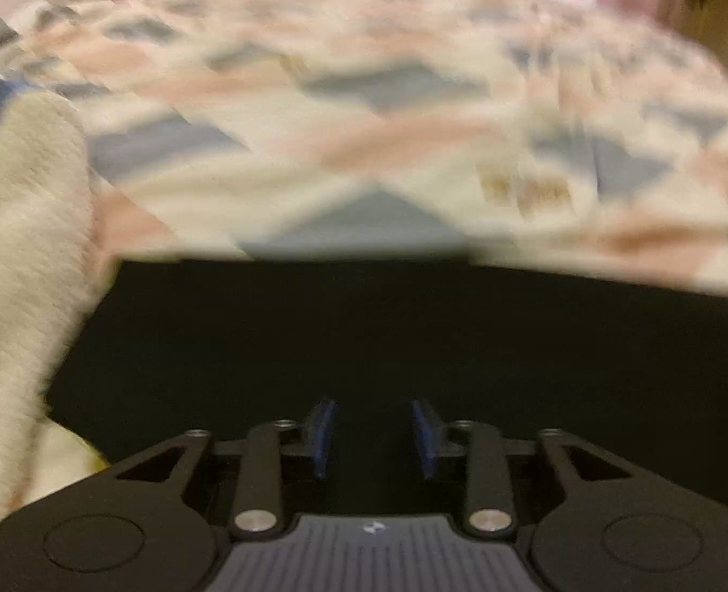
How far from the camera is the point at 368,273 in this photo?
23.2 centimetres

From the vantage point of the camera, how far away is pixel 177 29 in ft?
1.760

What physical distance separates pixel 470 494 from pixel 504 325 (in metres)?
0.149

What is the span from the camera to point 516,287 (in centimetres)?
21.9

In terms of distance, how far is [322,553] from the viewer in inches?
2.05

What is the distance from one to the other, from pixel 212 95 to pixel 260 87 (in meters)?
0.057

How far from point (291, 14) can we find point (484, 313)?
2.195 ft

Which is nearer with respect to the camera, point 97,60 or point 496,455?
point 496,455

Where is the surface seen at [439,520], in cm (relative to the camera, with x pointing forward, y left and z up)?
(6.0, -1.3, -3.8)

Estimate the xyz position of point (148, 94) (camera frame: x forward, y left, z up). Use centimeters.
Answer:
(40.3, 26.9, 25.2)

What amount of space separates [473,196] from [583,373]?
15.6cm

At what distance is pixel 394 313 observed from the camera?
0.213 m

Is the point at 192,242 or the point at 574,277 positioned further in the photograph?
the point at 192,242

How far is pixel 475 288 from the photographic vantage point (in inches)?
8.66

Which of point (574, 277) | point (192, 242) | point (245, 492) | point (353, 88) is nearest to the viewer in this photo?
point (245, 492)

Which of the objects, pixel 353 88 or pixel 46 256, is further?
pixel 353 88

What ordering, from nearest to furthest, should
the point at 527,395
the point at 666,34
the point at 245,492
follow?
1. the point at 245,492
2. the point at 527,395
3. the point at 666,34

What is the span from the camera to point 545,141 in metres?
0.324

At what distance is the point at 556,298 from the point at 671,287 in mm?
95

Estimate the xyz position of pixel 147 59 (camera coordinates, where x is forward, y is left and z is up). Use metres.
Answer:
(0.461, 0.326, 0.356)

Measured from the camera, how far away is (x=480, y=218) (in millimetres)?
273

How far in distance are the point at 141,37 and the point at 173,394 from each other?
64.8 cm

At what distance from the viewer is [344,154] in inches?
12.68
